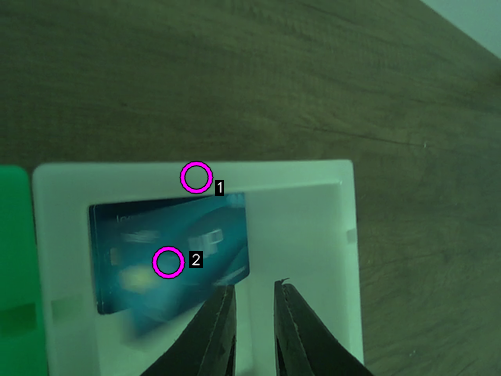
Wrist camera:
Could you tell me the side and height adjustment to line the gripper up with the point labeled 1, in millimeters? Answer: Left by 19 mm, up by 34 mm.
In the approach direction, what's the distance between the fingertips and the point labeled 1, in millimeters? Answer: About 18 mm.
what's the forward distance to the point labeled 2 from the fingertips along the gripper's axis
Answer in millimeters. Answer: About 57 mm.
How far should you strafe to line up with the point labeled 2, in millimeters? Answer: Left by 45 mm.
